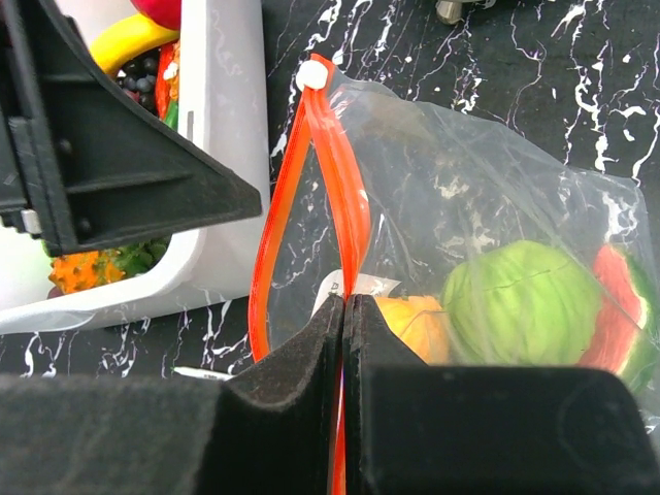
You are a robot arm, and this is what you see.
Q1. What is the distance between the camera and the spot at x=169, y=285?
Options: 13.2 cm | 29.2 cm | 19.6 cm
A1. 29.2 cm

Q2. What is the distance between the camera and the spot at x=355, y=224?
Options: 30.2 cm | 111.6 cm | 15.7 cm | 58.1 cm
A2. 15.7 cm

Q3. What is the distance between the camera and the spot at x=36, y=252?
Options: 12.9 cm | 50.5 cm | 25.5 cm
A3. 50.5 cm

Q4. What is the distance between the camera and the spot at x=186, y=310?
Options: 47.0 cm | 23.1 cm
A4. 47.0 cm

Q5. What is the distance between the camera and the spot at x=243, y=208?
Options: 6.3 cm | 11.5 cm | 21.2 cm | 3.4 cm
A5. 21.2 cm

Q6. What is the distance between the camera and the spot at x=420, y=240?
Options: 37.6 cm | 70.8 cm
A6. 37.6 cm

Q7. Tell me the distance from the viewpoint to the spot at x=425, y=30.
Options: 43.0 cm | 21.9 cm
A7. 43.0 cm

